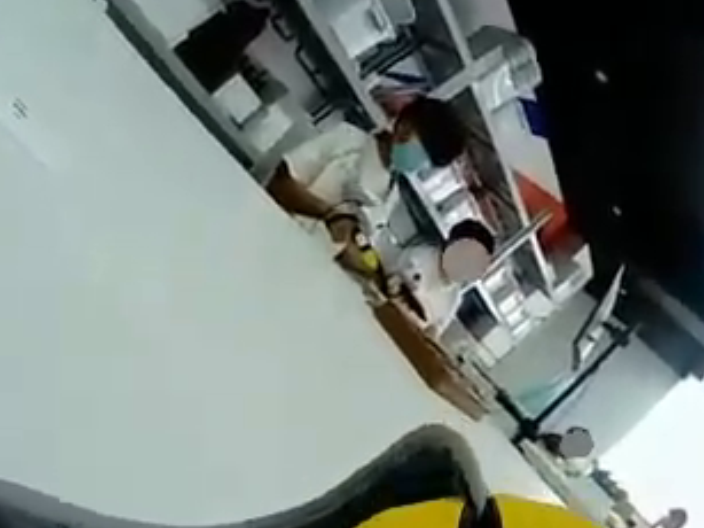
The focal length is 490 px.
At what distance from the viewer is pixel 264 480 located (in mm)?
204

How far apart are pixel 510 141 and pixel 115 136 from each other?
3.032 m

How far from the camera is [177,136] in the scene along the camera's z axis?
0.582 meters

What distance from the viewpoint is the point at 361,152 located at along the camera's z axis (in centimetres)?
150.7

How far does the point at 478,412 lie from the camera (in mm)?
1138

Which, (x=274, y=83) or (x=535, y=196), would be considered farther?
(x=535, y=196)

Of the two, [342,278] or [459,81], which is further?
[459,81]

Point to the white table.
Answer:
(28, 237)

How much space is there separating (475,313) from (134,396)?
4331 millimetres

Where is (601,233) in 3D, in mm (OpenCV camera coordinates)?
(2370, -316, 4202)

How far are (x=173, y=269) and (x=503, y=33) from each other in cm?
284.0

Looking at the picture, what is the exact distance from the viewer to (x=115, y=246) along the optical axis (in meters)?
0.244

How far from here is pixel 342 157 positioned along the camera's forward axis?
58.24 inches

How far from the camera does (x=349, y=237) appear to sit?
1223 millimetres

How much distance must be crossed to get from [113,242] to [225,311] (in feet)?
0.347

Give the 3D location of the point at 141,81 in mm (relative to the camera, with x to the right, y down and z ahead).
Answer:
(-303, -244, 593)

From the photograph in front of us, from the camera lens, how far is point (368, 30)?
1.982 metres

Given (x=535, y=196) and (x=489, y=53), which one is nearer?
(x=489, y=53)
